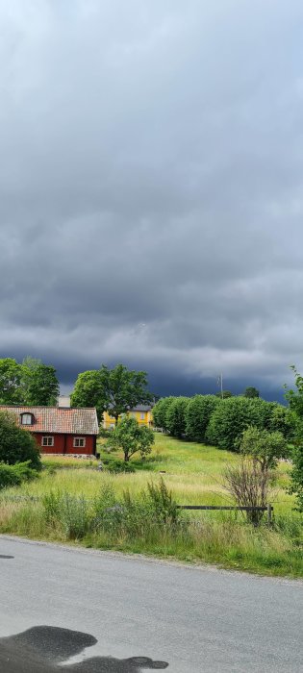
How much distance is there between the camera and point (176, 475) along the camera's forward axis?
5097 centimetres

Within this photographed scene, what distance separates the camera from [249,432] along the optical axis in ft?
126

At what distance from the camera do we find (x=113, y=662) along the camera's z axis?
512cm

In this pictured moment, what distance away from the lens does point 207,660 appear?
522cm

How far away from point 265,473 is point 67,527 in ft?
19.2

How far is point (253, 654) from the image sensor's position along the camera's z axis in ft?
17.8

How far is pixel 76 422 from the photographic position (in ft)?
224

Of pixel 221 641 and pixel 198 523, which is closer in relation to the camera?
pixel 221 641

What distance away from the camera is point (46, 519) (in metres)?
14.1

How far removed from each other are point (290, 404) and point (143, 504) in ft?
13.7

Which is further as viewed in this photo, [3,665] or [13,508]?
[13,508]

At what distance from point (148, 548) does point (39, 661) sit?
22.2 ft

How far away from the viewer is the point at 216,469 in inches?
2349

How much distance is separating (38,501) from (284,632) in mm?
11237

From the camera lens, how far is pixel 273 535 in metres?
11.6

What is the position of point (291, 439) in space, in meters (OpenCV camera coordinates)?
(3.17, 2.33, 12.89)

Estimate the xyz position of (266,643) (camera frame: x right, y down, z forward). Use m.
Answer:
(1.16, 3.09, 5.75)

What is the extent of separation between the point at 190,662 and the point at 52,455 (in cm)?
6073

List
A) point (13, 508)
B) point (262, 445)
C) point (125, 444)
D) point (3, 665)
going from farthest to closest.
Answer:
point (125, 444) → point (262, 445) → point (13, 508) → point (3, 665)

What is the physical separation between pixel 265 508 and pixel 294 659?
9.00 metres

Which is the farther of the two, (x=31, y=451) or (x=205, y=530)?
(x=31, y=451)

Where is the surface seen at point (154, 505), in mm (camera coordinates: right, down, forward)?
(66, 3885, 13141)

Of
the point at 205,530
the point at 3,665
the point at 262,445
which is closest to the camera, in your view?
the point at 3,665
